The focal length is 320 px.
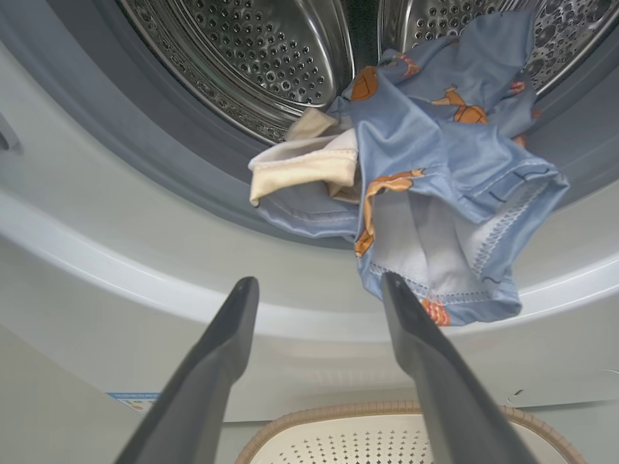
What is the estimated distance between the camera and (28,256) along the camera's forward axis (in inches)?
6.84

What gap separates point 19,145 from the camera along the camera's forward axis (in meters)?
0.153

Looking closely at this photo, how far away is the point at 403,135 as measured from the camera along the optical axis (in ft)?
0.519

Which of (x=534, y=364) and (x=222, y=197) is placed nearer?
(x=222, y=197)

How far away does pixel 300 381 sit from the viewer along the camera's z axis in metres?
0.255

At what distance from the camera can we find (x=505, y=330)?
8.17 inches

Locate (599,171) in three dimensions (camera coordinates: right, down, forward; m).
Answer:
(0.144, -0.030, 0.152)

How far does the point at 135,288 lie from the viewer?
0.609ft

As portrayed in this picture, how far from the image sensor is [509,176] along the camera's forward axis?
14.2 cm

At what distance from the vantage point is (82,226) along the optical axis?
0.180 meters

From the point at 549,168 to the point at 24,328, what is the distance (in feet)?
1.105

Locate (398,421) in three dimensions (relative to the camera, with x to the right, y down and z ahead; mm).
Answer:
(75, 160, 258)

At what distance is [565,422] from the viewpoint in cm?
34.8

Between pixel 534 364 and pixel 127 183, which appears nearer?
pixel 127 183

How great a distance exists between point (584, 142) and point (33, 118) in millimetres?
277

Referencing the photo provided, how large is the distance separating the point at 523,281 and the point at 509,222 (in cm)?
8.4

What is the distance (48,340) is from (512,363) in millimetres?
361

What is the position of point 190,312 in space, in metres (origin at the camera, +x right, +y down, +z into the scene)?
(-0.073, 0.049, 0.193)

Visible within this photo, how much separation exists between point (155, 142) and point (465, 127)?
0.156 meters

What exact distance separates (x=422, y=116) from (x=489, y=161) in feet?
0.129
